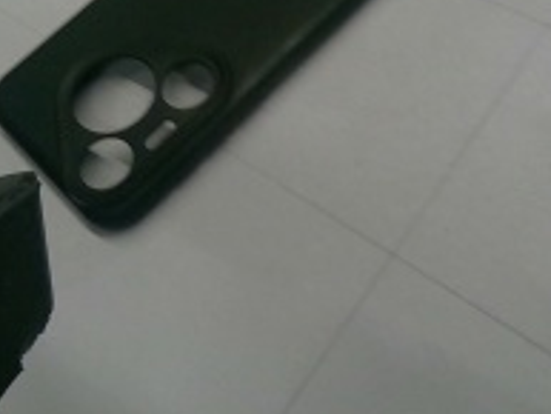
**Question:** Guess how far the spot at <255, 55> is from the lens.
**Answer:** Roughly 7.9 in.

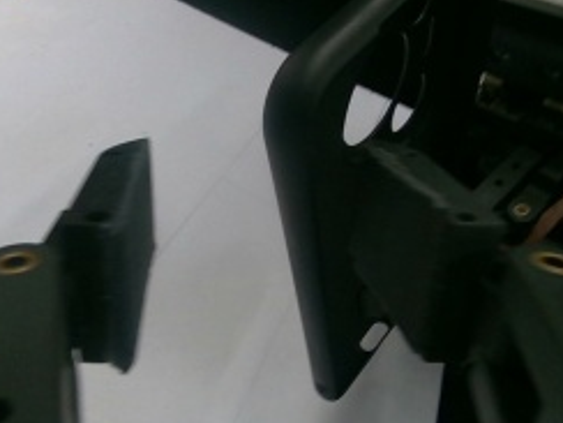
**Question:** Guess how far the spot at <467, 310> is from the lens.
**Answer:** Roughly 3.6 in.

